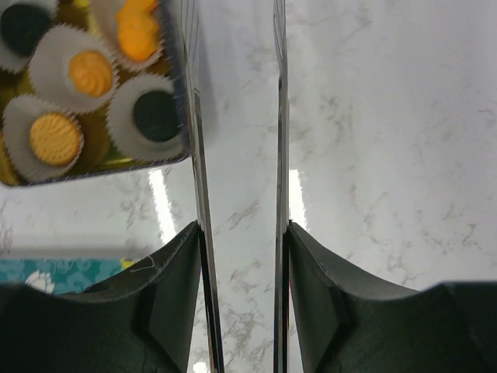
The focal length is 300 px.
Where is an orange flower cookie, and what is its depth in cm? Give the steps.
Pixel: (90, 70)
Opposite edges: (91, 50), (91, 96)
Span in the image = 96 - 50 = 46 px
Real span ≈ 4.0 cm
Distance from the camera = focal length · real span / span in the image = 300 · 4.0 / 46 = 26.1 cm
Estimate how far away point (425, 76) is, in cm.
27.6
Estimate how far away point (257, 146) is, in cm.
29.5
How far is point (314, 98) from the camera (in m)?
0.284
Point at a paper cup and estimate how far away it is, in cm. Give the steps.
Pixel: (63, 42)
Opposite edges: (58, 104), (92, 35)
Span in the image = √((92 - 58)² + (104 - 35)²) = 77 px
Real span ≈ 6.8 cm
Distance from the camera = focal length · real span / span in the image = 300 · 6.8 / 77 = 26.5 cm
